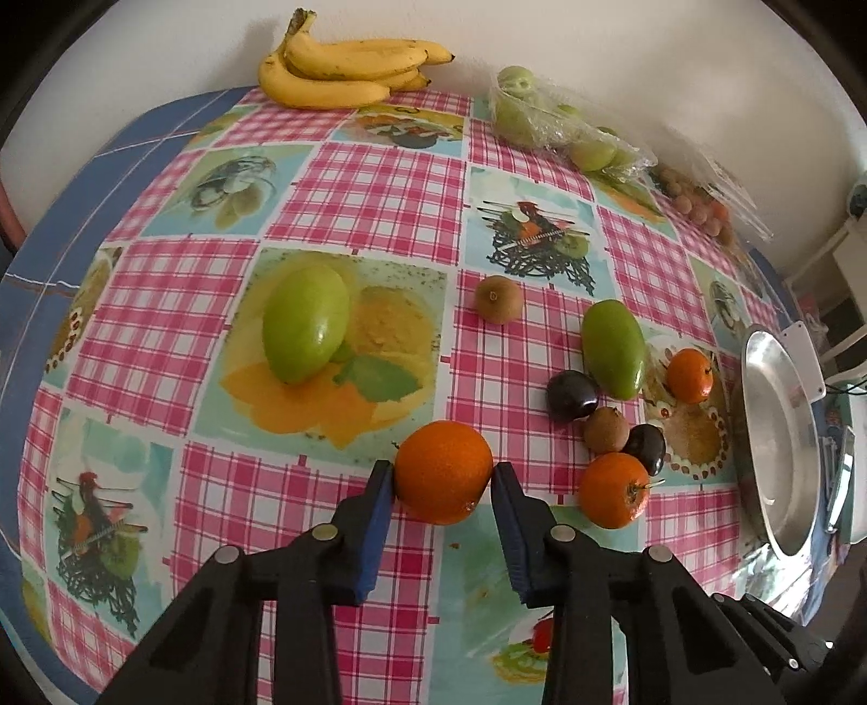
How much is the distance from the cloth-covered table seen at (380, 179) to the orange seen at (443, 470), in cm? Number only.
20.4
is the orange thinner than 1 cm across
no
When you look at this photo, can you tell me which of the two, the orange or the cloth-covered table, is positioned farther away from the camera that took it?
cloth-covered table
